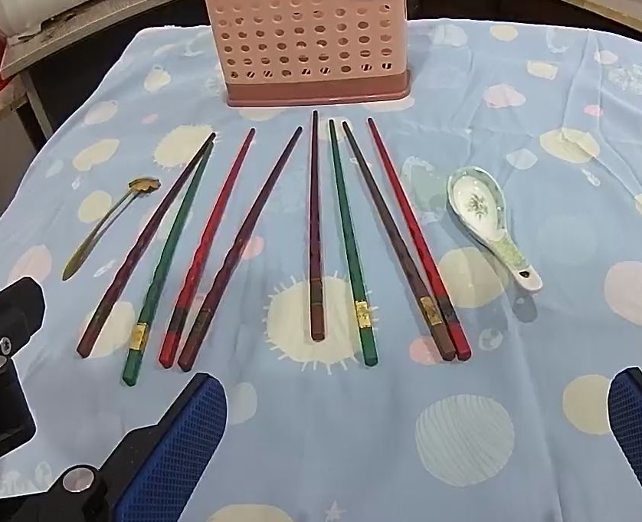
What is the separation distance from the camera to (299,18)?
0.383 meters

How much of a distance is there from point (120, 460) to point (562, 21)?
0.870 m

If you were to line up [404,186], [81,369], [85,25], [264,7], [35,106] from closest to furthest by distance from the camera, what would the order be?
[81,369] < [404,186] < [264,7] < [85,25] < [35,106]

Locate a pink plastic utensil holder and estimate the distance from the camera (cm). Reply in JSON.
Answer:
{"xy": [311, 37], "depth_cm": 39.3}

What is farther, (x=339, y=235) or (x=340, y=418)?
(x=339, y=235)

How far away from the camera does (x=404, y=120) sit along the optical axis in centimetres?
39.8

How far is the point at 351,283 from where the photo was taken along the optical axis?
0.286 metres

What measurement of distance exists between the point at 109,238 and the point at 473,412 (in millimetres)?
295

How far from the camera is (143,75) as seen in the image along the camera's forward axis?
54.7cm

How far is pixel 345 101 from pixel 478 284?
0.800 feet

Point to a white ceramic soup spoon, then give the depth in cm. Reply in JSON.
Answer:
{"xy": [487, 221], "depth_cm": 29.9}

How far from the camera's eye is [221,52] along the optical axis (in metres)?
0.430

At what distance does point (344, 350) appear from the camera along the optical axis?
25.7 cm

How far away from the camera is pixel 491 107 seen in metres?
0.394

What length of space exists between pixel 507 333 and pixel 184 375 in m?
0.184

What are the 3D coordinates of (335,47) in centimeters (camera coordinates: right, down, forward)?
(0.7, -19.1, 39.8)

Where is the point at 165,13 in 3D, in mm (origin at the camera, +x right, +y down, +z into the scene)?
(-295, -426, 732)

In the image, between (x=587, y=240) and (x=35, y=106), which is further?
(x=35, y=106)

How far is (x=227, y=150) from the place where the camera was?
1.343 feet
